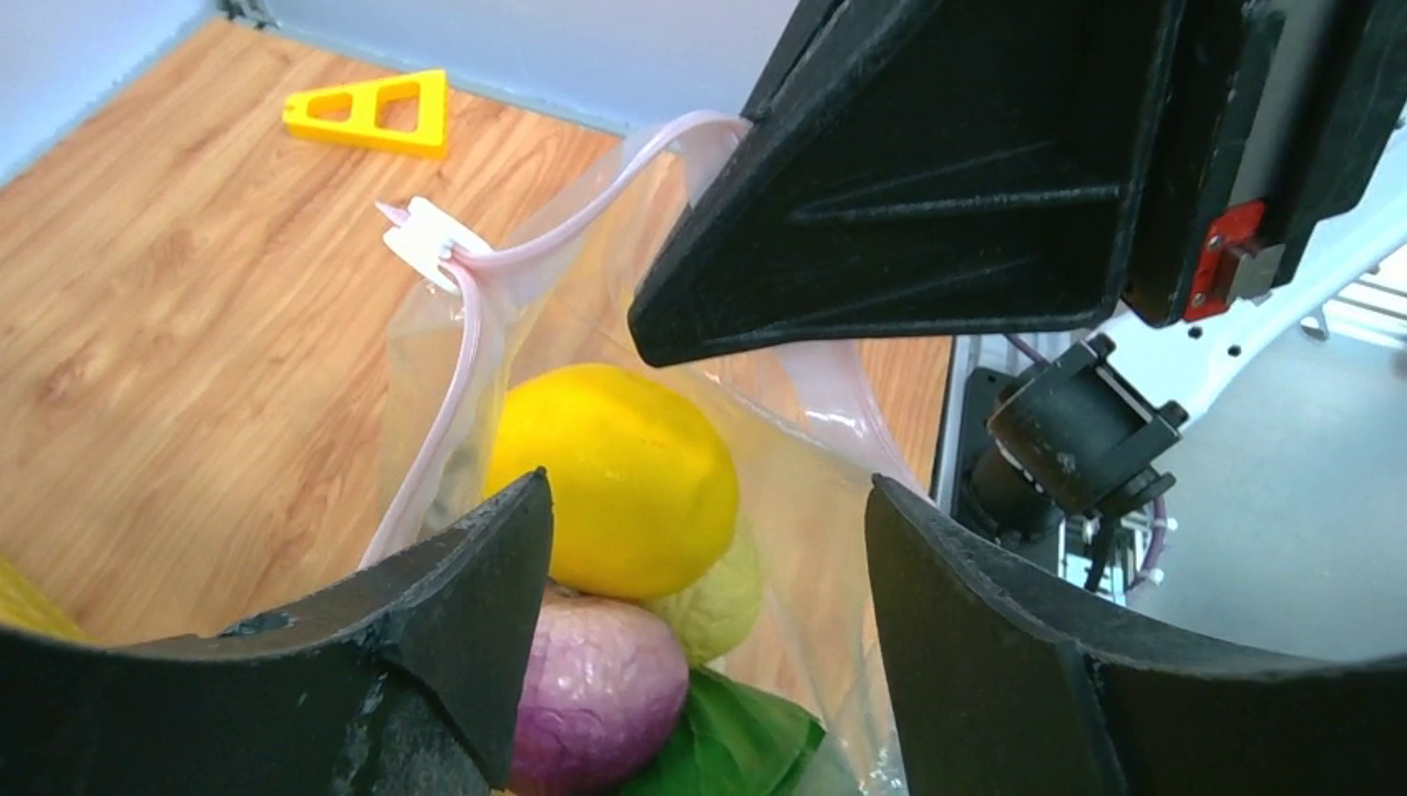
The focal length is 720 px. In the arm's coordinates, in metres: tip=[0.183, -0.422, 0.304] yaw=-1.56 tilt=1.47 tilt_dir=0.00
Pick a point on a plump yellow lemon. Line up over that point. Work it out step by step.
Plump yellow lemon: at (628, 446)
Going straight down, the gripper lands at: (669, 724)
Offset right in the picture ≈ -0.018 m
Offset up in the picture ≈ 0.017 m
Picture right, in the arm's axes = (cos(yaw), sin(yaw)) = (cos(-1.56), sin(-1.56)) = (0.011, -1.000)
Picture up, in the arm's axes = (-sin(yaw), cos(yaw)) = (1.000, 0.011)
Move = offset right · picture right + offset up · picture up = -0.018 · (0.011, -1.000) + 0.017 · (1.000, 0.011) = (0.017, 0.018) m
Target = tip + move = (0.183, -0.422) + (0.017, 0.018) = (0.200, -0.404) m
Length of the move = √(0.017² + 0.018²) = 0.025 m
Lined up before moving (within 0.02 m)? 0.025 ≥ 0.02, so no
